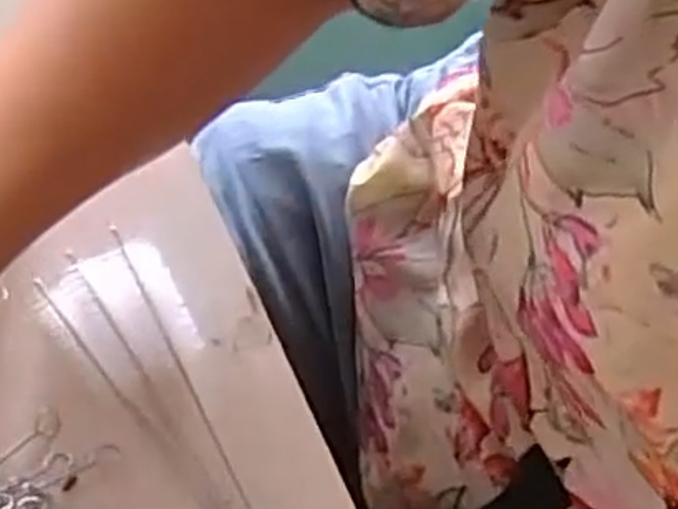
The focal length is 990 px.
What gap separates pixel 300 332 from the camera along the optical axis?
44.1cm

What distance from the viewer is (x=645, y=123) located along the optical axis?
245 millimetres

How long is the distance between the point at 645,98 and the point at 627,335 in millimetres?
58

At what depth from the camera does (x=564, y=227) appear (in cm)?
26.9

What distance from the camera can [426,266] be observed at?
16.44 inches

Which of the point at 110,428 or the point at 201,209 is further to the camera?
the point at 201,209

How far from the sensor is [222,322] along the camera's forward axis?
377 mm

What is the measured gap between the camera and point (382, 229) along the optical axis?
1.401 ft

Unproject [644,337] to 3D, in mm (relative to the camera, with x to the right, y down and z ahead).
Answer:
(72, 21, 254)

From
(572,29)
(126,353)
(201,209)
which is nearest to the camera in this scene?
(572,29)

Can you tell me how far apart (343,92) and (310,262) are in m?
0.110

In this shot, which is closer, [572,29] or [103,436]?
[572,29]

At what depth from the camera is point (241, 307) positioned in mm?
383

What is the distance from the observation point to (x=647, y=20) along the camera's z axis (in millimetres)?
231

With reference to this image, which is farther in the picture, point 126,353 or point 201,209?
point 201,209

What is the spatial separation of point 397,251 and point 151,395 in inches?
4.98

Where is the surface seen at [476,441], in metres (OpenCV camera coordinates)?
(0.051, 0.073, 0.391)

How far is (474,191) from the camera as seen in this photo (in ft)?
1.159

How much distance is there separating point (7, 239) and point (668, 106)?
0.564 ft

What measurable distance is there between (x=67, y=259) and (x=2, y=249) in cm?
8.7

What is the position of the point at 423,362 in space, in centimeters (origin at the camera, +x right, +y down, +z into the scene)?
(3.3, 4.4, 41.1)

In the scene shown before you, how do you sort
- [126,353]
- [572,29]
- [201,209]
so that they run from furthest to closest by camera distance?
[201,209], [126,353], [572,29]

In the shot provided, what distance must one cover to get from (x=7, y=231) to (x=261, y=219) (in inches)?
6.99
